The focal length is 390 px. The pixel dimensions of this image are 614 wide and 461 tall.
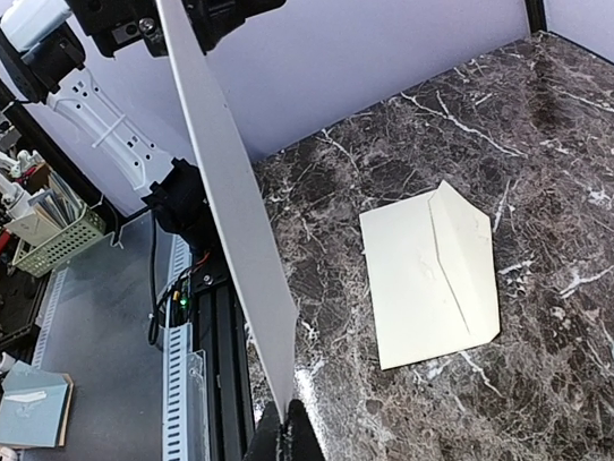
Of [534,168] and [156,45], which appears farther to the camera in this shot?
[534,168]

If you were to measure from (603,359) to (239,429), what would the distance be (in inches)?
14.50

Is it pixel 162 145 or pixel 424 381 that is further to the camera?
pixel 162 145

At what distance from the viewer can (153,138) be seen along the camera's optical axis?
68.3 cm

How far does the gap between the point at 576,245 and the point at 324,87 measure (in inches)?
19.94

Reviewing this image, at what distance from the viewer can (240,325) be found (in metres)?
0.478

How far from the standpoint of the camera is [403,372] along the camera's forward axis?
0.354 m

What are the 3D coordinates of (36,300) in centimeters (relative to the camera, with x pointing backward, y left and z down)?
(-76.9, 64.7, 17.6)

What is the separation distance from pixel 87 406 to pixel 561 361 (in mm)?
610

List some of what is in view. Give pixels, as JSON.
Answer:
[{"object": "letter", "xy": [226, 195]}]

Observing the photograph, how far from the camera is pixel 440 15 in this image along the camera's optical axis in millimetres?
627

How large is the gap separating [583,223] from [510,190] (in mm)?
103

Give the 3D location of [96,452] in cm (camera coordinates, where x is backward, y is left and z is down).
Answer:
(-41.9, 28.2, 30.9)

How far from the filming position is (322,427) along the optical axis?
13.75 inches

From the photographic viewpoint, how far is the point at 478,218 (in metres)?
0.427

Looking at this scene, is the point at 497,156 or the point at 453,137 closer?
the point at 497,156

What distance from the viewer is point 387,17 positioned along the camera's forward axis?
0.616 metres

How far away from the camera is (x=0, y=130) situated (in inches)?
28.19
